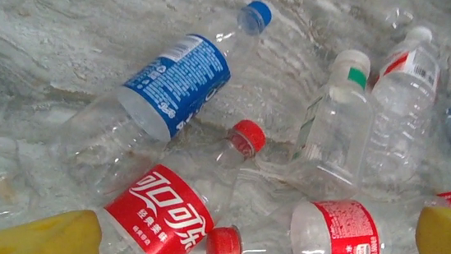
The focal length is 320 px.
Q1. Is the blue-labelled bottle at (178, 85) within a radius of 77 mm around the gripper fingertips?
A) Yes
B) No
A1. B

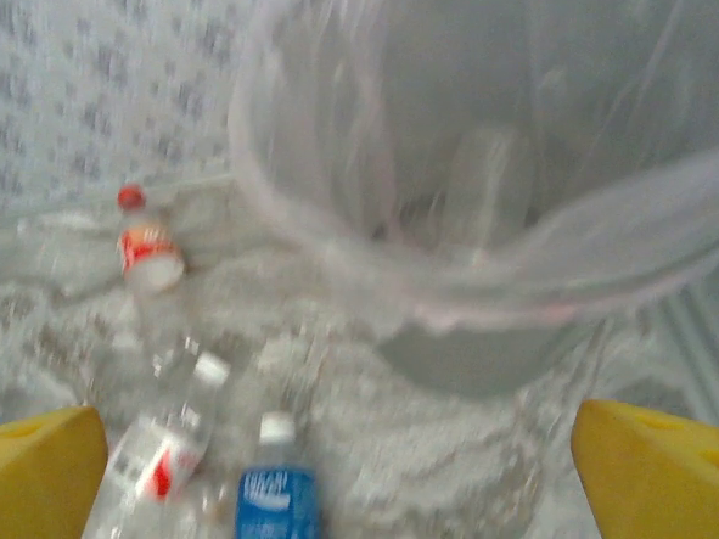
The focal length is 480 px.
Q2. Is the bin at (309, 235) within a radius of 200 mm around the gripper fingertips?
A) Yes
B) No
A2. A

